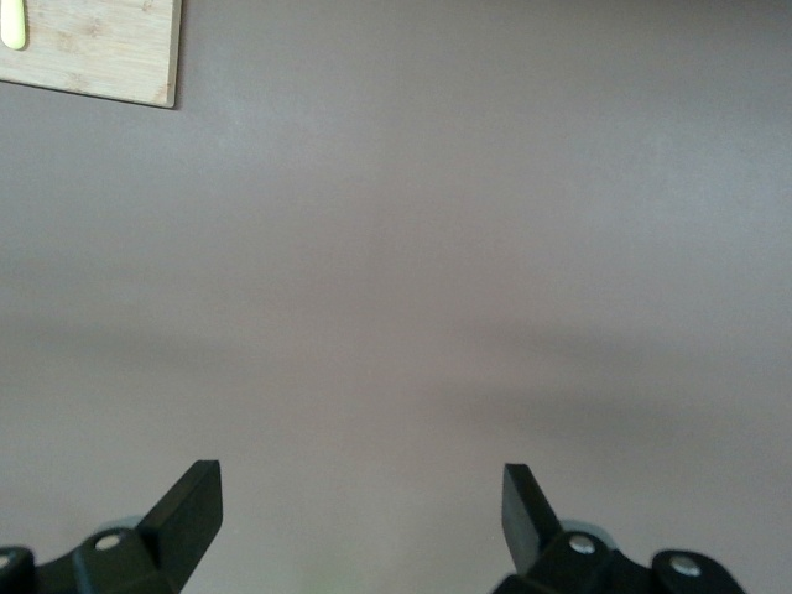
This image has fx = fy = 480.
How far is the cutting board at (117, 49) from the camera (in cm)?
51.9
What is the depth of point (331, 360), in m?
0.579
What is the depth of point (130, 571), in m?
0.096
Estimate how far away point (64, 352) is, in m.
0.587
